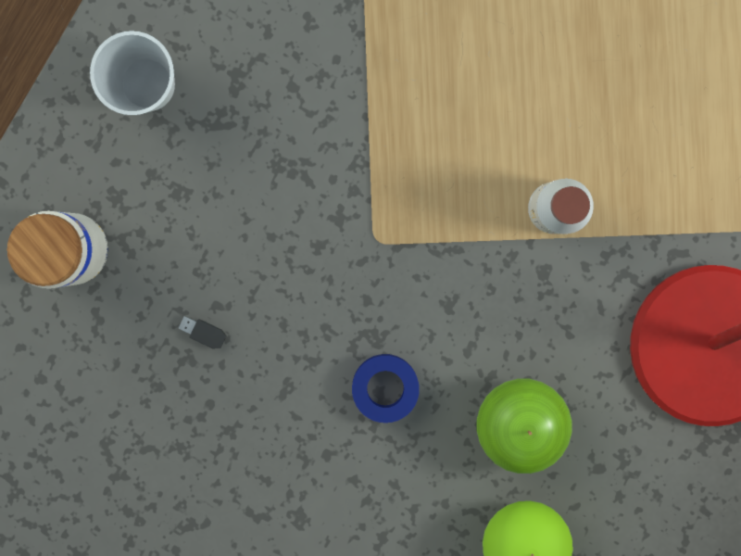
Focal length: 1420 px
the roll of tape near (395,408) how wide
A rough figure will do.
Approx. 6 centimetres.
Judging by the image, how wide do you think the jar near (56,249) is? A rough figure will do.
Approx. 6 centimetres.
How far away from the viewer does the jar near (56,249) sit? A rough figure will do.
Approx. 112 centimetres.
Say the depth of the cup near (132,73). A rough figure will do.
Approx. 123 centimetres.
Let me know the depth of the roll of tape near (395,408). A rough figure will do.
Approx. 122 centimetres.
